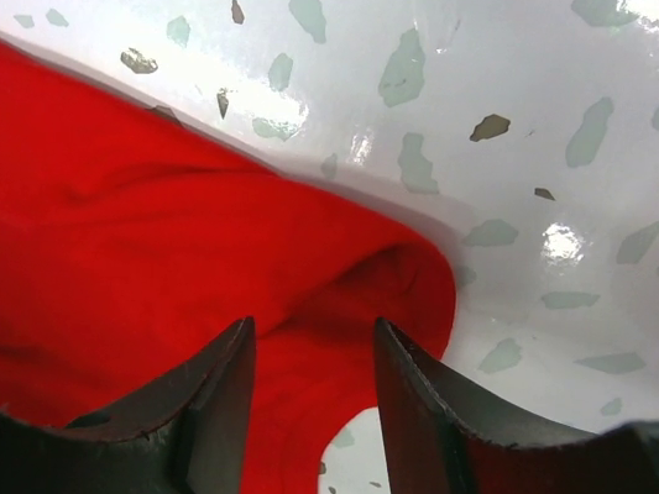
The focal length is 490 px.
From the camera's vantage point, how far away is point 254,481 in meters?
0.235

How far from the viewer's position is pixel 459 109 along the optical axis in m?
0.132

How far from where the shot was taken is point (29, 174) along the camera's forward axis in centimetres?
19.1

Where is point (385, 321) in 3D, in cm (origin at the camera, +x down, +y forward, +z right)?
(2.1, 13.8, 1.6)

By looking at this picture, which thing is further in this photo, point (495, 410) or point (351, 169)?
point (351, 169)

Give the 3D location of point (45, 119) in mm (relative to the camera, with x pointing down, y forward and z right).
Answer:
(-48, 179, -106)

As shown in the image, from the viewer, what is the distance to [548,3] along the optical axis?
114mm

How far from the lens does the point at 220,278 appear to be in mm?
167

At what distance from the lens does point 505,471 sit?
4.8 cm

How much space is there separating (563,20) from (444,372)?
0.085 m

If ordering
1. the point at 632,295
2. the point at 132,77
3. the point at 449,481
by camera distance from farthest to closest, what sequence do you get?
the point at 132,77, the point at 632,295, the point at 449,481

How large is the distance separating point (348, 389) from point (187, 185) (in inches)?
3.65

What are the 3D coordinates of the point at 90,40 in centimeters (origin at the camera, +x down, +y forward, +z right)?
(-6.8, 16.0, -7.9)

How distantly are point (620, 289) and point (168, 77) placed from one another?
0.151m

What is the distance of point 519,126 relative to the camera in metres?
0.128

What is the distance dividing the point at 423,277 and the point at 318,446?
0.102 metres

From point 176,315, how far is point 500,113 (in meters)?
0.127

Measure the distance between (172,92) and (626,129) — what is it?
5.16 inches

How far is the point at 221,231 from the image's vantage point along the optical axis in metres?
0.168

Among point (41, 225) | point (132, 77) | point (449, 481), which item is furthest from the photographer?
point (41, 225)

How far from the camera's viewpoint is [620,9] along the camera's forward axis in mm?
111

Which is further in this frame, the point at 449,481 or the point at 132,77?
the point at 132,77

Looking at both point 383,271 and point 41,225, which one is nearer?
point 383,271
